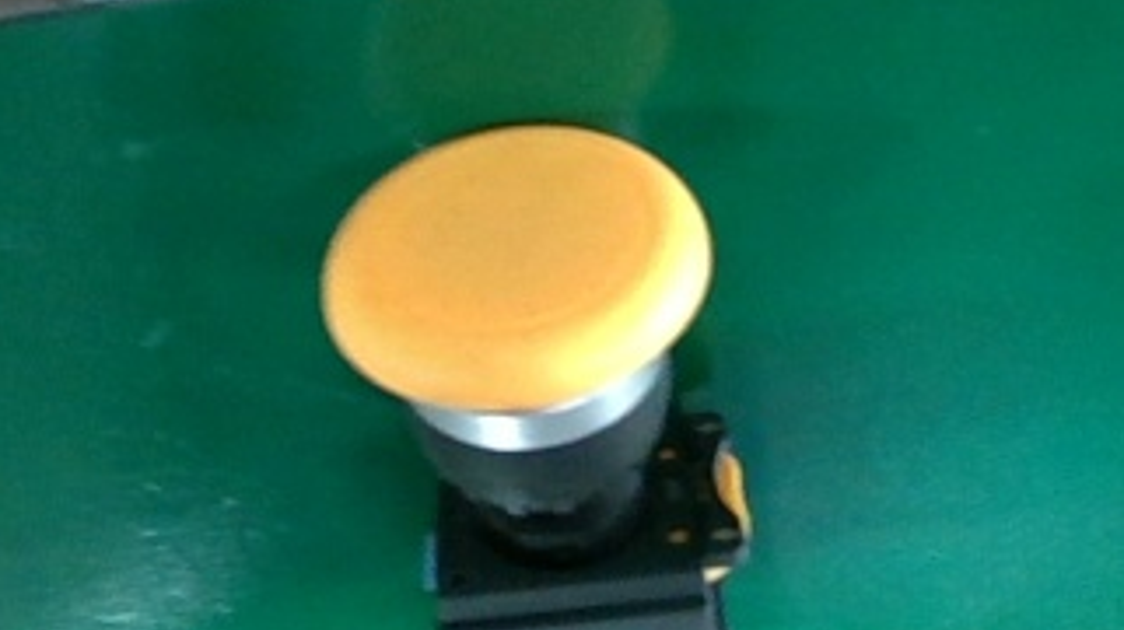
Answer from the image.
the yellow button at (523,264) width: 4 cm
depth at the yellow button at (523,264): 14 cm
